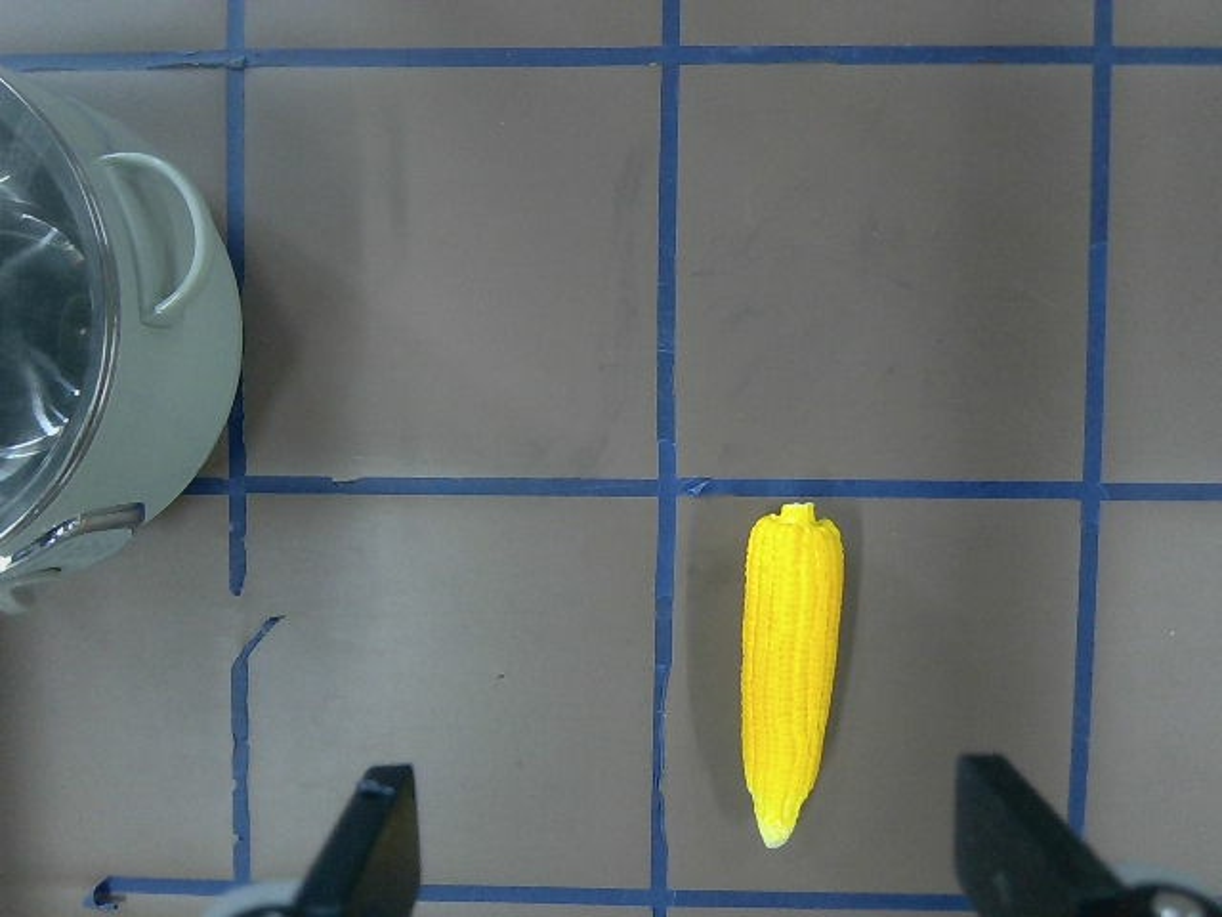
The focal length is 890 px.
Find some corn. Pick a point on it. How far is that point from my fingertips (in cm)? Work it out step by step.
Where the fingertips would meet: at (680, 781), depth ≈ 16.0 cm
Corn: at (795, 553), depth ≈ 45.6 cm
Forward = object depth − fingertip depth = 45.6 − 16.0 = 29.6 cm
Right of the fingertips ≈ 8.1 cm
Down from the fingertips ≈ -1.1 cm
Straight-line distance = √(forward² + right² + down²) = √(29.6² + 8.1² + (-1.1)²) = 30.7 cm
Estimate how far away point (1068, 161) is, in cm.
48.4
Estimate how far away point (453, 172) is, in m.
0.492
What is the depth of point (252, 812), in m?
0.515
